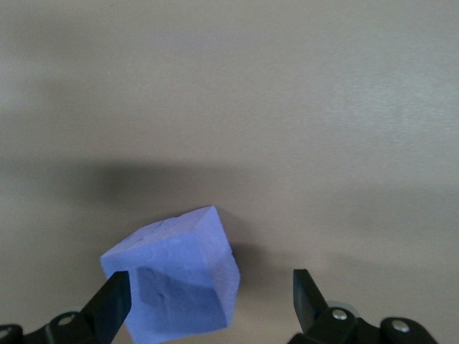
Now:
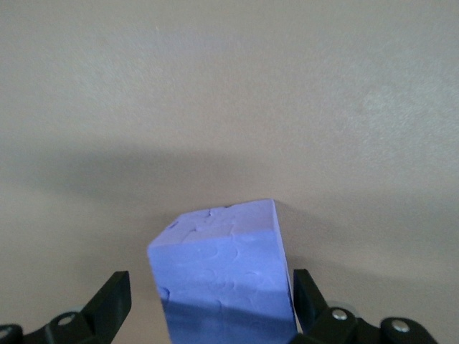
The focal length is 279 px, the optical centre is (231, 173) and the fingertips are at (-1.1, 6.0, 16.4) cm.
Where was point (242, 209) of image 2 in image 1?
[185, 217]
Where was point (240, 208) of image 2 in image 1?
[184, 216]
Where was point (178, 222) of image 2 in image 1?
[134, 234]
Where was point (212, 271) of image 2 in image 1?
[151, 270]
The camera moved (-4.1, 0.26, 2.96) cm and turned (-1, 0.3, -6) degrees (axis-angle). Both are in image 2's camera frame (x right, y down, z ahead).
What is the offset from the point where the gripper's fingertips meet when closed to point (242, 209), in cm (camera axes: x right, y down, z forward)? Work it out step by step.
In image 1: (185, 217)
Lens distortion: small
With the camera's turn undone = (185, 217) rotated by (1, -0.3, 6) degrees = (180, 207)
Shift in x = 180 - 242 = -62 px
Pixels from centre = 180 - 231 = -51 px
Depth = (focal length * move right - pixels from centre * move ahead) / shift = (279 * (-4.1) - (-51) * 2.96) / (-62) = (-1143.9 - (-150.96)) / (-62) = -992.94 / (-62) = 16.0 cm
Right of the camera = (x - centre x) * depth / focal length = (242 - 231) * 16.0 / 279 = 0.6 cm
Down from the camera = (y - centre y) * depth / focal length = (209 - 173) * 16.0 / 279 = 2.1 cm
From the fingertips = (right, down, depth) - fingertips = (0.6, 2.1, 16.0) - (-1.1, 6.0, 16.4) = (1.7, -3.9, -0.4) cm
Would closing now pinch that exact spot? no
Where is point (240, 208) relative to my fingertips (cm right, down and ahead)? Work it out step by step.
In image 1: (184, 216)
Lens distortion: small
With the camera's turn undone = (184, 216) rotated by (1, -0.3, 6) degrees = (179, 206)
Shift in x = 179 - 240 = -61 px
Pixels from centre = 179 - 231 = -52 px
Depth = (focal length * move right - pixels from centre * move ahead) / shift = (279 * (-4.1) - (-52) * 2.96) / (-61) = (-1143.9 - (-153.92)) / (-61) = -989.98 / (-61) = 16.2 cm
Right of the camera = (x - centre x) * depth / focal length = (240 - 231) * 16.2 / 279 = 0.5 cm
Down from the camera = (y - centre y) * depth / focal length = (208 - 173) * 16.2 / 279 = 2.0 cm
From the fingertips = (right, down, depth) - fingertips = (0.5, 2.0, 16.2) - (-1.1, 6.0, 16.4) = (1.6, -4.0, -0.2) cm
Would closing now pinch that exact spot? no
